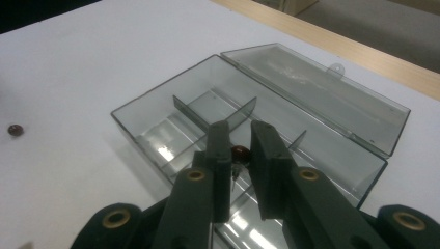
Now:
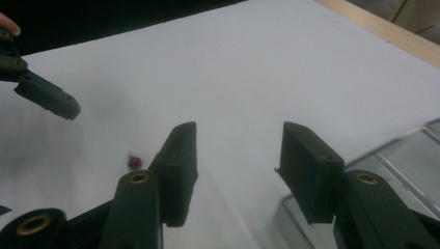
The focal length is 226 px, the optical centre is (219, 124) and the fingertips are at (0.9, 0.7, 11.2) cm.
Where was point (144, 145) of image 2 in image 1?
[24, 117]
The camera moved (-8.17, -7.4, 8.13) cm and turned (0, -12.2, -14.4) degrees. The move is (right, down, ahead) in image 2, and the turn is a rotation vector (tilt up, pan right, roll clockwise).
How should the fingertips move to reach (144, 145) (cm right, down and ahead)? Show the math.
In image 1: (24, 117)
Lens distortion: small
Corrected for the turn = (24, 117) rotated by (0, 12.2, 14.4) degrees = (102, 82)
Disparity in y = 82 - 145 = -63 px
Pixels from centre = 82 - 124 = -42 px
Depth = (focal length × move down - pixels from centre × move ahead) / disparity = (226 × (-7.4) - (-42) × 8.13) / (-63) = (-1672.4 - (-341.46)) / (-63) = -1330.94 / (-63) = 21.1 cm
Right of the camera = (x - centre x) × depth / focal length = (144 - 219) × 21.1 / 226 = -7.0 cm
Down from the camera = (y - centre y) × depth / focal length = (145 - 124) × 21.1 / 226 = 2.0 cm
Offset = (right, down, depth) - fingertips = (-7.0, 2.0, 21.1) - (0.9, 0.7, 11.2) = (-7.9, 1.3, 9.9) cm
Between the fingers? no
